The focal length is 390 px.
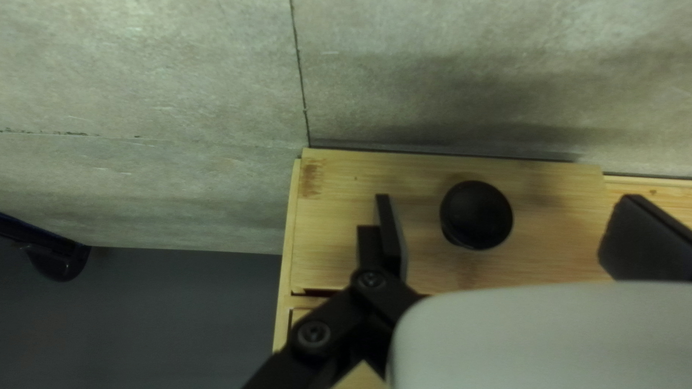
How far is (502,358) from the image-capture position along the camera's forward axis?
0.219ft

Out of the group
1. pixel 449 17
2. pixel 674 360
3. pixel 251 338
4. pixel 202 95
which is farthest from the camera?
pixel 251 338

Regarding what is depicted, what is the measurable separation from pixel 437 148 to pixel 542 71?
0.231 ft

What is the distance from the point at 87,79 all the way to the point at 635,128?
0.817 feet

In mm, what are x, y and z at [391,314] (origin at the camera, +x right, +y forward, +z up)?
(12, 98, -30)

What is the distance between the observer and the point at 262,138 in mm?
205

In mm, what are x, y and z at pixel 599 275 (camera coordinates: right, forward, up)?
(124, 188, -39)

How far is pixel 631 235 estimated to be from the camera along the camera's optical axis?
0.450 feet

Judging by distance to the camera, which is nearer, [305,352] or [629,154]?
[305,352]

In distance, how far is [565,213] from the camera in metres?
0.201

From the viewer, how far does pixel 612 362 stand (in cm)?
6.5

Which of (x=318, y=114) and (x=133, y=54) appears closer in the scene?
(x=133, y=54)

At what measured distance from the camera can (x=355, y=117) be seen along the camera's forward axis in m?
0.183

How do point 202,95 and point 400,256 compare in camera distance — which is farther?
point 202,95

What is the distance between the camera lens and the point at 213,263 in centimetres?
51.2

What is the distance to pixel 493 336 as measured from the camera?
0.232 ft

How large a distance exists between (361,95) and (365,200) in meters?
0.060

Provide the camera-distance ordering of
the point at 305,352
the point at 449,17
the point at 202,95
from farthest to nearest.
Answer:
the point at 202,95 → the point at 449,17 → the point at 305,352

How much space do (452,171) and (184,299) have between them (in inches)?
16.80

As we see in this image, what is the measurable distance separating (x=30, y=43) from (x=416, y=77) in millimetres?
148

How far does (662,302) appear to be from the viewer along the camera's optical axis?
0.076 m

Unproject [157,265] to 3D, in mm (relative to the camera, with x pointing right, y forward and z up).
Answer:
(-251, 512, -93)
